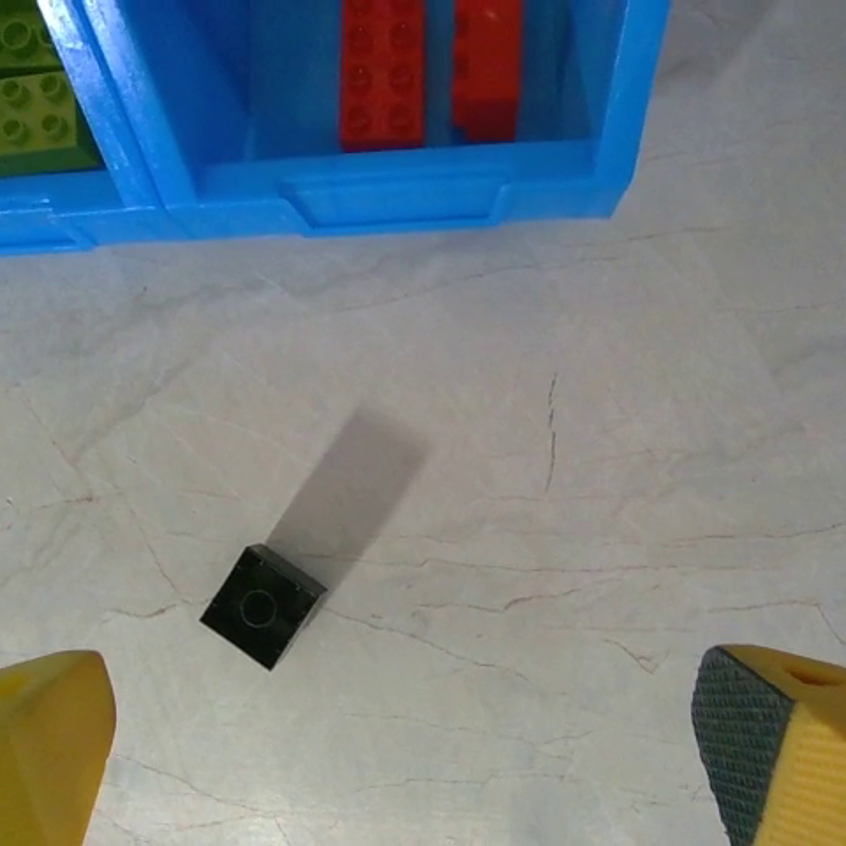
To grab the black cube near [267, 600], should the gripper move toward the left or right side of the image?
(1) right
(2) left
2

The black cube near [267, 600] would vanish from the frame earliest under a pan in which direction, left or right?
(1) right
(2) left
1

